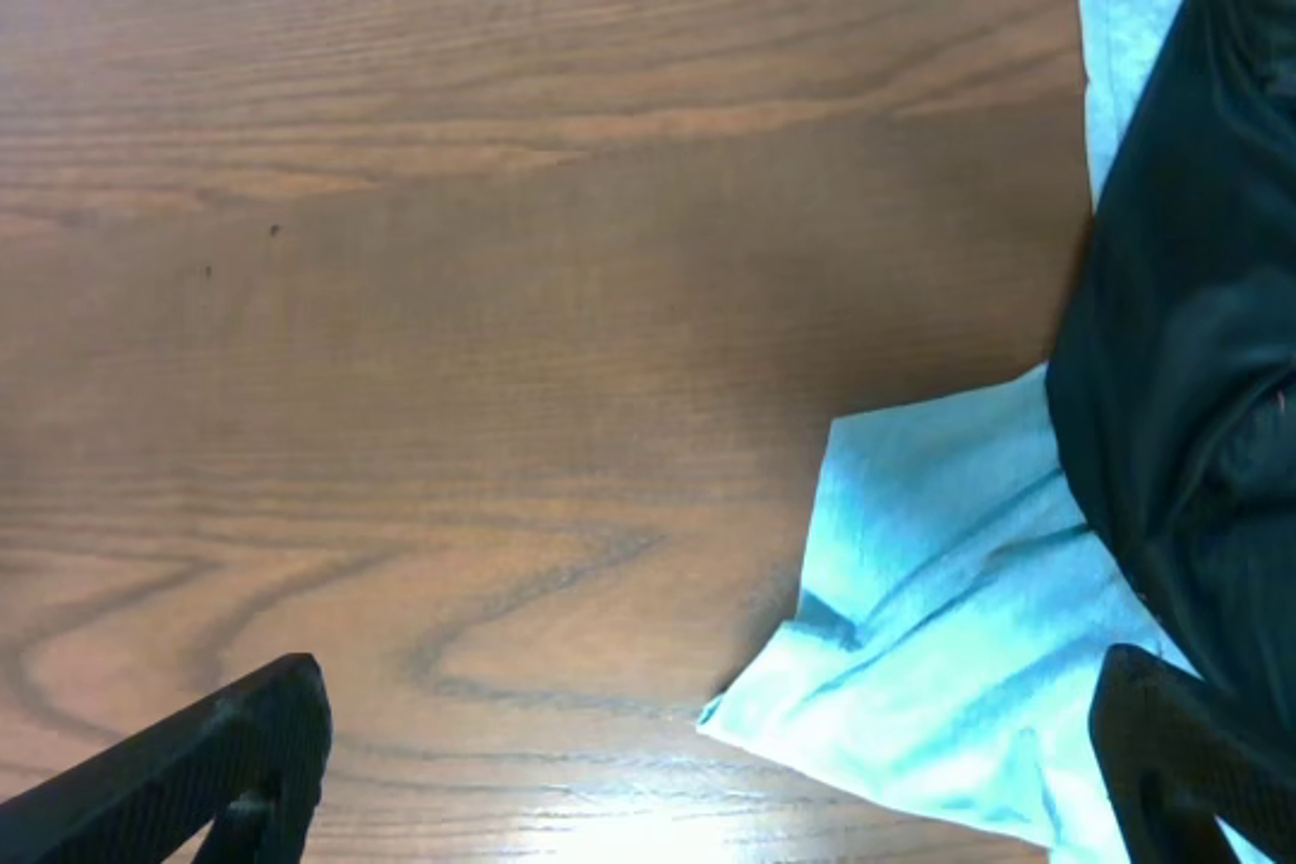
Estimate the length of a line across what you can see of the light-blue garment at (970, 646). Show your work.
Actual size ≈ 14.1 cm
Edge pixels: (904, 810), (1053, 441)
Apparent size = √((1053 - 904)² + (810 - 441)²) = 398 px
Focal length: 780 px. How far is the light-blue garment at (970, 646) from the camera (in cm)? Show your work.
Distance = focal length · actual size / apparent size = 780 · 14.1 / 398 = 27.6 cm
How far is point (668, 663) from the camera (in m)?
0.292
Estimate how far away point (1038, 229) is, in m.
0.315
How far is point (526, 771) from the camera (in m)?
0.289
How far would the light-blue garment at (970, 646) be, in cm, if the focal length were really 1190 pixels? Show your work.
Distance = focal length · actual size / apparent size = 1190 · 14.1 / 398 = 42.2 cm
